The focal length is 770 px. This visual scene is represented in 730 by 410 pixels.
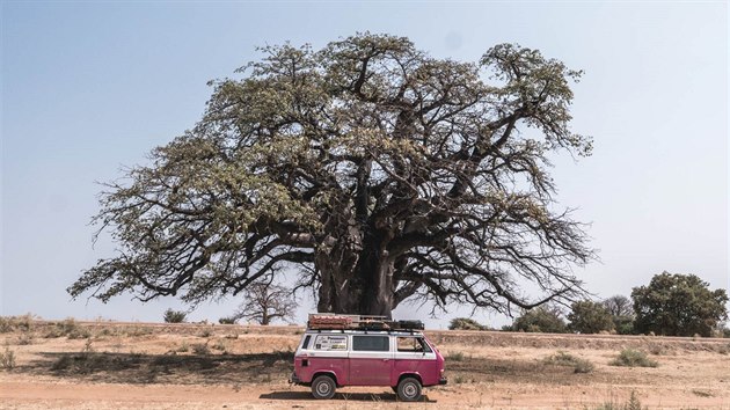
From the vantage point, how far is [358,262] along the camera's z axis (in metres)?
27.8

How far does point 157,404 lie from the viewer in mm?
17781

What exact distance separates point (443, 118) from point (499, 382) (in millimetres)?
9270

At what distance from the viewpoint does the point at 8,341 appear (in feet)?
109

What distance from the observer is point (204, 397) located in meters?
19.4

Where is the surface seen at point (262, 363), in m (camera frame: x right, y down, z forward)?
(-3.55, 5.47, 26.73)

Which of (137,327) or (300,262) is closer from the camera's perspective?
(300,262)

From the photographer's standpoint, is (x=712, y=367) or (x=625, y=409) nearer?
(x=625, y=409)

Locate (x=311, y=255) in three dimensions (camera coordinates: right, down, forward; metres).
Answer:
(-1.99, 1.87, 28.61)

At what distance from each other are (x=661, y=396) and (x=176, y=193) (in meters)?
15.1

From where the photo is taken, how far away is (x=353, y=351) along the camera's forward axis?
19672 millimetres

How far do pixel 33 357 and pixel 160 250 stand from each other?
7451 millimetres

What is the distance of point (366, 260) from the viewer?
27.9 m

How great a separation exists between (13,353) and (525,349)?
22.0 metres

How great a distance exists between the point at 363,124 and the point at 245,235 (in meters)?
5.83

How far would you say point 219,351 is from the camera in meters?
32.2

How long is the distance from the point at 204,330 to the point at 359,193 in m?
14.7

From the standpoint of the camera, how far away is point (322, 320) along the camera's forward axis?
65.1 ft

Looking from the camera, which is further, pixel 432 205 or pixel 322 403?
pixel 432 205

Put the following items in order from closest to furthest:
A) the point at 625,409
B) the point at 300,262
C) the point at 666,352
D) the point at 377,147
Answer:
the point at 625,409 → the point at 377,147 → the point at 300,262 → the point at 666,352

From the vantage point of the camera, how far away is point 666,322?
54.6 m

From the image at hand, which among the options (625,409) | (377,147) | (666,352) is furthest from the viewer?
(666,352)

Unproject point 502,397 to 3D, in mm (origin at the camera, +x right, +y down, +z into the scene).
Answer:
(3608, 5070, 20312)
